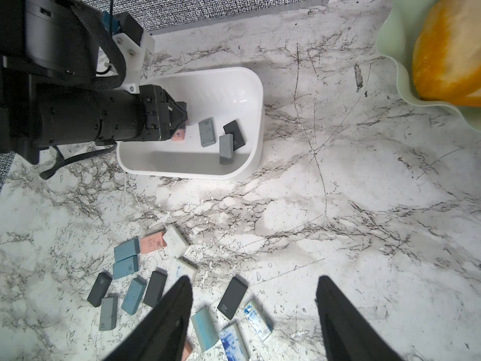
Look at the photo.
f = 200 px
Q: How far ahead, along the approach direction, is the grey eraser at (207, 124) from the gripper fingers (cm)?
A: About 30.3 cm, forward only.
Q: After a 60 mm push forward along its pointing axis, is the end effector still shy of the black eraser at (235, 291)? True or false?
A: True
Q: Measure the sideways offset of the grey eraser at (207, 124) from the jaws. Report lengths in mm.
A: 90 mm to the left, approximately.
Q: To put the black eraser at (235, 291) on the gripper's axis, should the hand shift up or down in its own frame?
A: You'd move down.
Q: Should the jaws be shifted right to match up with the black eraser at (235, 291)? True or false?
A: False
